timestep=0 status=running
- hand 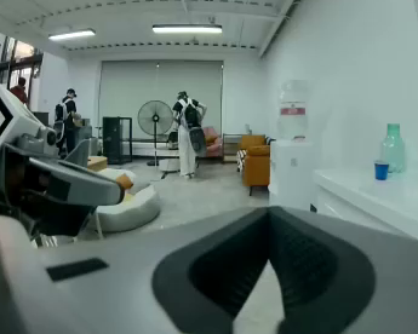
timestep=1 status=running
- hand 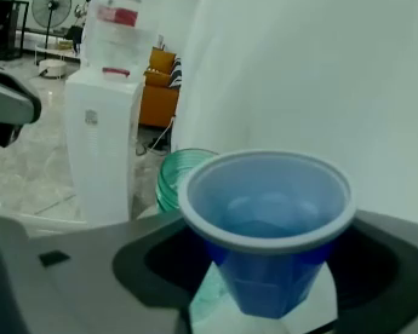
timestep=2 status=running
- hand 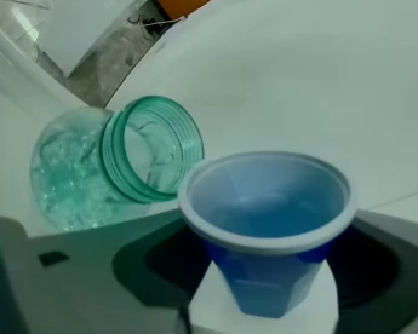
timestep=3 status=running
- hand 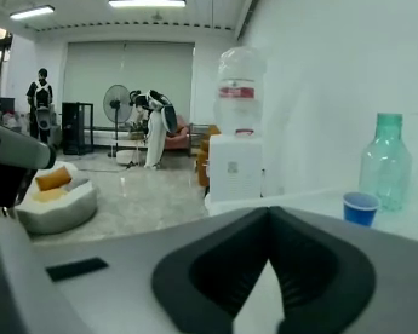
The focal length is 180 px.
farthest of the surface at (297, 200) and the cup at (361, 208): surface at (297, 200)
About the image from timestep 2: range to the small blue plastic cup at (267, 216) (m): 0.11
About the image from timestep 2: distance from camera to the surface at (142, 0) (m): 0.61
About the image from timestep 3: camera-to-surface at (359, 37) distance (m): 0.41
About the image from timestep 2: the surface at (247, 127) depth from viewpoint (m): 0.24
